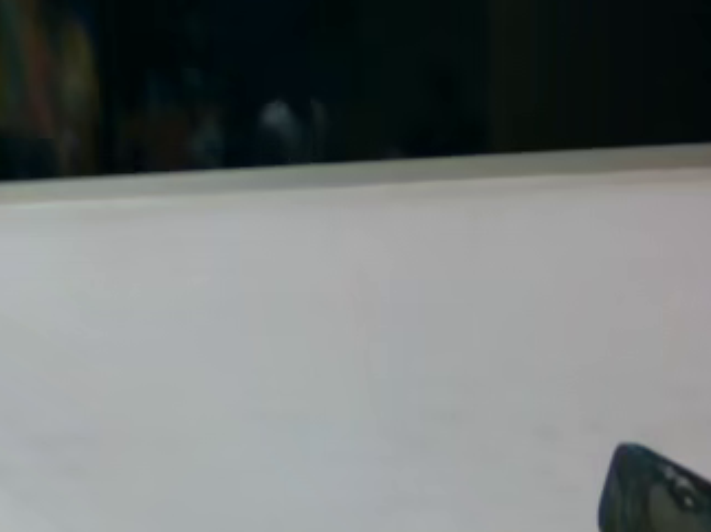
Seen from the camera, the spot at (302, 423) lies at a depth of 0.66 meters.
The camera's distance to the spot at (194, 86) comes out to 0.62 meters.
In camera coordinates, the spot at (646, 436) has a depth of 0.72 meters.
